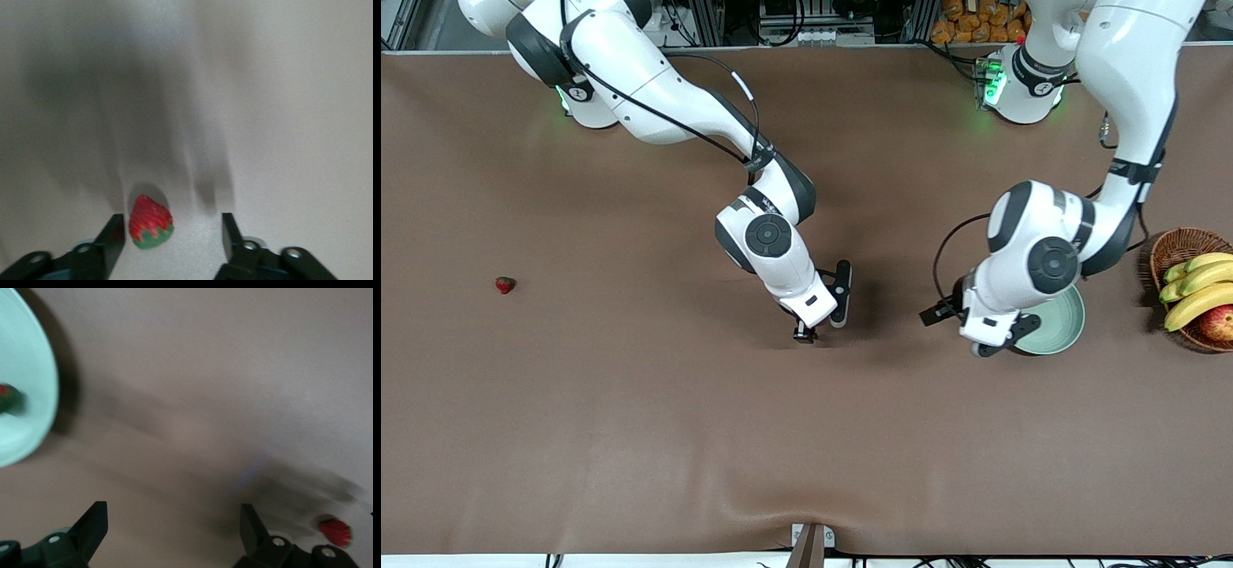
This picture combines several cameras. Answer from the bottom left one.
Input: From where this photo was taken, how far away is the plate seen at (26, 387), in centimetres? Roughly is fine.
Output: 22
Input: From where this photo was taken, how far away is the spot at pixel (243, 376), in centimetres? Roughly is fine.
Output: 23
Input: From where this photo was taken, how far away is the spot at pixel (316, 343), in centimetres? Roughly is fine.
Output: 22
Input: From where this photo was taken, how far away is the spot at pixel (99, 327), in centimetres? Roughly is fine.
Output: 21
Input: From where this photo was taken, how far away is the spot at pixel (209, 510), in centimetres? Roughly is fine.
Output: 28
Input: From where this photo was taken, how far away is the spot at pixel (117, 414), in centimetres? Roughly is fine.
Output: 24
